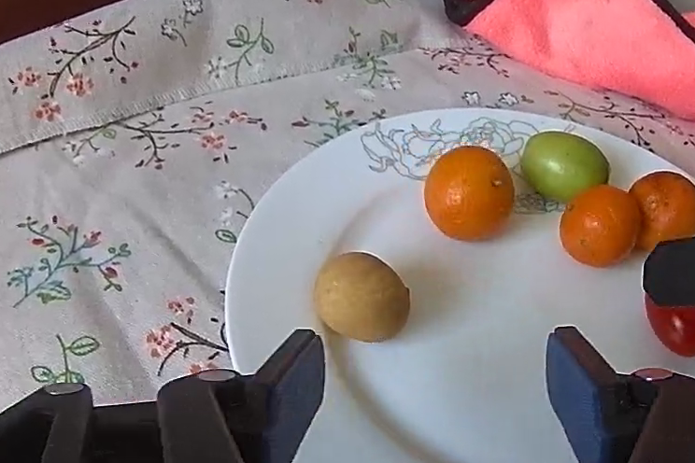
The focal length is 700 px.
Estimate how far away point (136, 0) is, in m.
0.289
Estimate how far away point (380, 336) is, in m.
0.207
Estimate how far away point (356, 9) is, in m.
0.345
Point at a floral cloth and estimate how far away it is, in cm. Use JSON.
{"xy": [30, 216], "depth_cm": 23.9}
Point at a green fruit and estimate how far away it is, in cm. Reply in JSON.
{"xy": [560, 165], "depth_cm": 26.4}
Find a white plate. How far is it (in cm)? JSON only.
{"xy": [435, 430], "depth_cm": 19.4}
